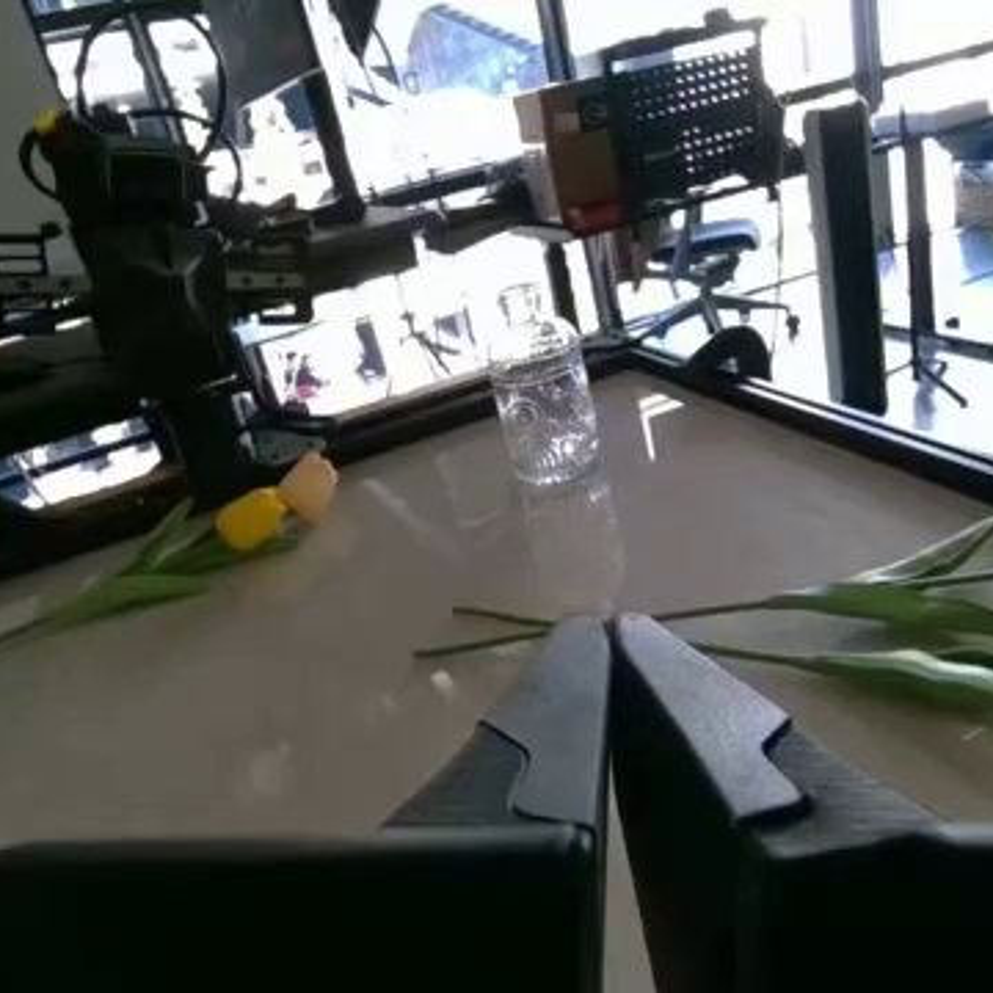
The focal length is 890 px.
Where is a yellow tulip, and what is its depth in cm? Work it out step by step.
Position in the image: (252, 514)
Edge pixels: (222, 539), (279, 501)
Span in pixels = √((279 − 222)² + (539 − 501)²) = 69 px
Physical span ≈ 4.5 cm
Distance from the camera = focal length × physical span / span in pixels = 890 × 4.5 / 69 = 58.0 cm
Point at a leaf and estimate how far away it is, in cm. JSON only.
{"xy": [895, 605], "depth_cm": 37.3}
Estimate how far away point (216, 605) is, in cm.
54.5
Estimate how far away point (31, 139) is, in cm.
54.6
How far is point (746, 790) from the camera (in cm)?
6.4
